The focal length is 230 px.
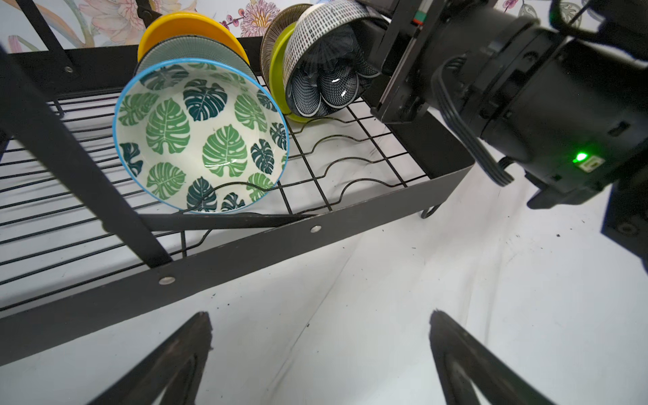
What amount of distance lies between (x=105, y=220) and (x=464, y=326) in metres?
0.250

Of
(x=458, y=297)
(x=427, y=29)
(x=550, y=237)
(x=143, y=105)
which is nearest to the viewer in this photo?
(x=427, y=29)

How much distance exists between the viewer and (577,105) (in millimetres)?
98

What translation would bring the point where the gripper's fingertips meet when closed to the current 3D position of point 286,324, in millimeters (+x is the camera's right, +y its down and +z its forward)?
(-27, 43, 86)

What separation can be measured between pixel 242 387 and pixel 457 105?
0.219 meters

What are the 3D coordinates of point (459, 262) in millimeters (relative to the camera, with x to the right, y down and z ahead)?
(137, 60, 226)

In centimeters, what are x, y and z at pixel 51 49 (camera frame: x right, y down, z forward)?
(-28.5, -14.6, 24.0)

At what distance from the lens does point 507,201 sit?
0.278 m

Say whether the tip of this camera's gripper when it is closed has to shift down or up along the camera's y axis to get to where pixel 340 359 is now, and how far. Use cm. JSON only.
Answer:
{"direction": "down", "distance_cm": 6.3}

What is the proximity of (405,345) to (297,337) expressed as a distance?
86 millimetres

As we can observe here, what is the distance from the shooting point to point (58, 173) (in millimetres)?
75

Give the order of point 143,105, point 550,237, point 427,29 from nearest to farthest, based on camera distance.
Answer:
point 427,29 → point 143,105 → point 550,237

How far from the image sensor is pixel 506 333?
192mm

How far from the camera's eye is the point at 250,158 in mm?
234

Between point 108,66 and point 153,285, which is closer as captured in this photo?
point 153,285

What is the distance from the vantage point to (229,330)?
0.174 meters

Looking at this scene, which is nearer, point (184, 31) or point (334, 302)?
point (334, 302)

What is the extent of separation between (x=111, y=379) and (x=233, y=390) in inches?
3.17

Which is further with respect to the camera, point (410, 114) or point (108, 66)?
point (108, 66)

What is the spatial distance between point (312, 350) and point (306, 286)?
0.147 ft

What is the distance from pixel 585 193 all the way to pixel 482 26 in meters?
0.097

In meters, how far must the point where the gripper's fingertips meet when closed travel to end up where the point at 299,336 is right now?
0.098

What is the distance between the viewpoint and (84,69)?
0.870ft

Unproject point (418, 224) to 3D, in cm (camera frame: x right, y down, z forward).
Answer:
(10.6, 2.8, 24.7)

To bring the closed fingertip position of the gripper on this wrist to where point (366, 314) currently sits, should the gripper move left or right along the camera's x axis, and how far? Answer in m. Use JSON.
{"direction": "right", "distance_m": 0.039}

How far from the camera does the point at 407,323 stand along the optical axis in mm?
189

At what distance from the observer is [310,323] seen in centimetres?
18.2
